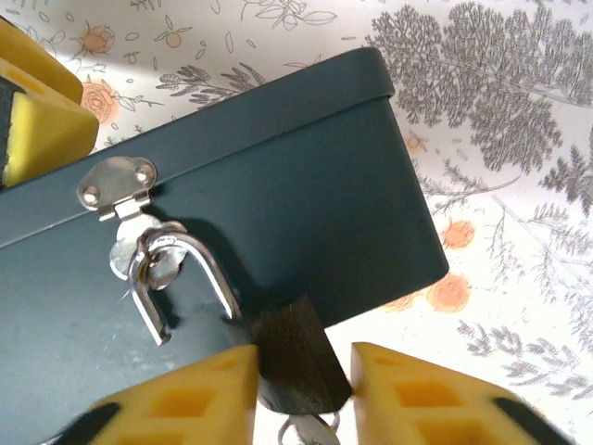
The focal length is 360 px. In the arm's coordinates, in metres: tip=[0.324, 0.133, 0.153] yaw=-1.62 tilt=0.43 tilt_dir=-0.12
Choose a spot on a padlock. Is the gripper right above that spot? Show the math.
Padlock: at (303, 380)
Spot straight below the gripper: (303, 360)
Error right in the image ≈ 0.000 m
Error up in the image ≈ -0.003 m
Image right, in the arm's axes = (cos(yaw), sin(yaw)) = (cos(-1.62), sin(-1.62)) = (-0.049, -0.999)
Image up, in the arm's axes = (-sin(yaw), cos(yaw)) = (0.999, -0.049)
Move = error right * image right + error up * image up = 0.000 * (-0.049, -0.999) + (-0.003) * (0.999, -0.049) = (-0.003, 0.000) m
Goal = tip + move = (0.324, 0.133) + (-0.003, 0.000) = (0.321, 0.133) m
Distance to move = sqrt((-0.003)^2 + 0.000^2) = 0.003 m
Lined up (within 0.02 m)? 0.003 < 0.02, so yes
